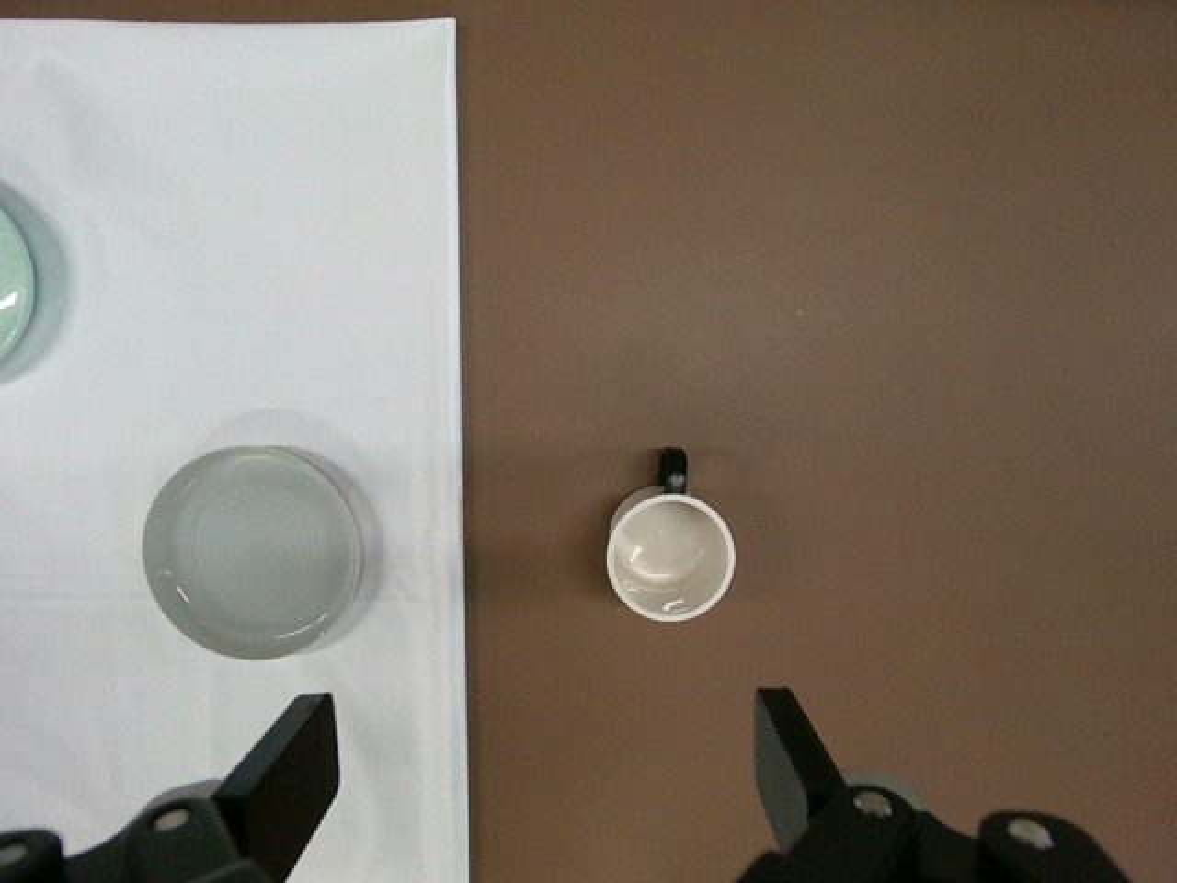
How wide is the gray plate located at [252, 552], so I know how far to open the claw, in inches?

Something like 7.5 inches.

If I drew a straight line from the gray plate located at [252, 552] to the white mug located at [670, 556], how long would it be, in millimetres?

It comes to 358 millimetres.

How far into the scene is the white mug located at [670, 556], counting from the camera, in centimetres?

Depth: 60.4 centimetres.

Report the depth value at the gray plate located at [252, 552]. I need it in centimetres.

I'd say 60.9 centimetres.

